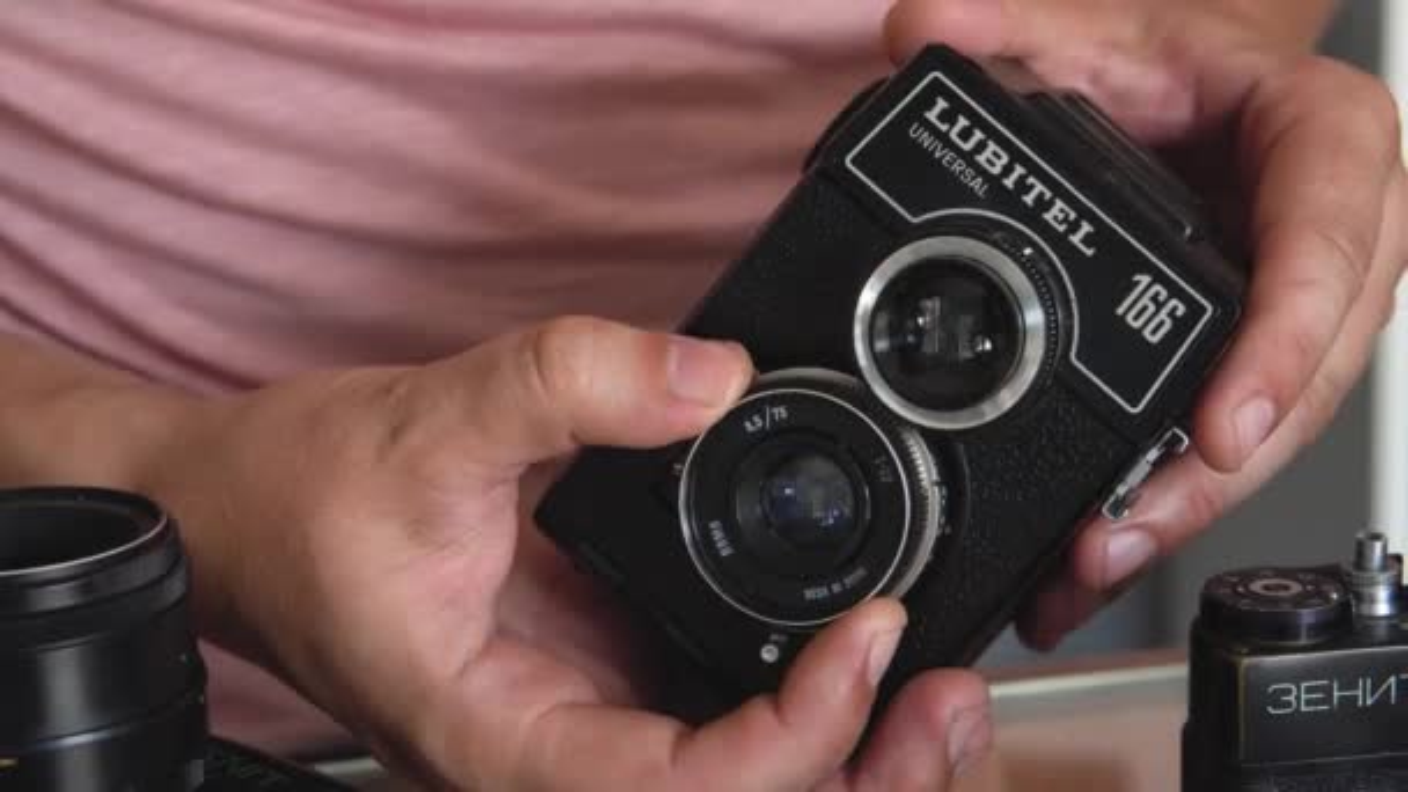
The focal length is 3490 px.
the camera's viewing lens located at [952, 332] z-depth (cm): 66.8
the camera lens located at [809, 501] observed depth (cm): 67.6
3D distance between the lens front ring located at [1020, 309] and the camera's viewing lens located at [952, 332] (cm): 1.6
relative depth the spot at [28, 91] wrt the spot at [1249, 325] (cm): 10.0
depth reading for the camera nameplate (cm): 66.0
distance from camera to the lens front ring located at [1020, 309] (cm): 65.9
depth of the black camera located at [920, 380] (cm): 66.7
